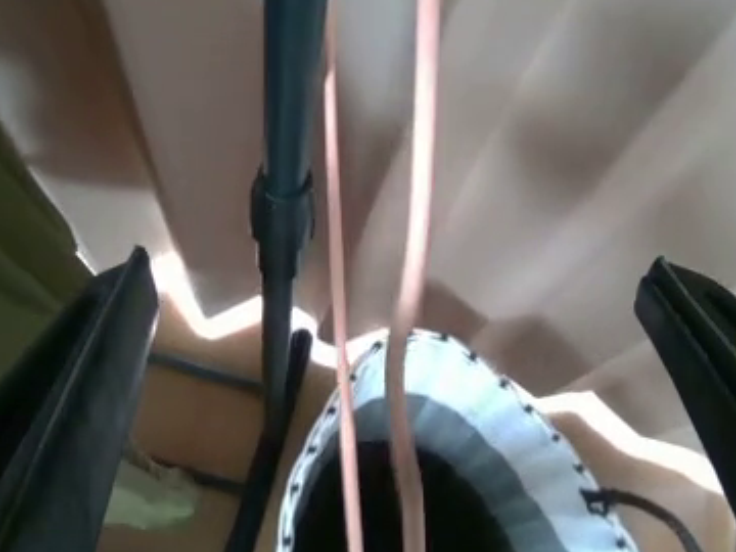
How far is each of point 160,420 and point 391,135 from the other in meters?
0.617

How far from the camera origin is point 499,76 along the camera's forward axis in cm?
48.2

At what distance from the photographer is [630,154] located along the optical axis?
1.774ft

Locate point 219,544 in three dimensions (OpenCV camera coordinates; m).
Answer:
(-0.211, 0.384, 0.924)

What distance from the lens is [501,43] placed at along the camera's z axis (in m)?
0.454

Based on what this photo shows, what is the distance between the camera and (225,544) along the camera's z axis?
3.034 ft

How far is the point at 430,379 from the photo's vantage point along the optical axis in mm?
746

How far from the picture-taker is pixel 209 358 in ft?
3.316

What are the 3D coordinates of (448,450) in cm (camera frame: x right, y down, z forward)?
(10.2, 21.9, 82.3)

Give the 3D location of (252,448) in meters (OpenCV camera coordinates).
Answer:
(-0.171, 0.258, 0.975)

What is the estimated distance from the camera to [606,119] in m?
0.507

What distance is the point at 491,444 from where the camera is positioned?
2.427ft

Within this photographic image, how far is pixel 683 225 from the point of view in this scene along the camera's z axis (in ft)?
2.012
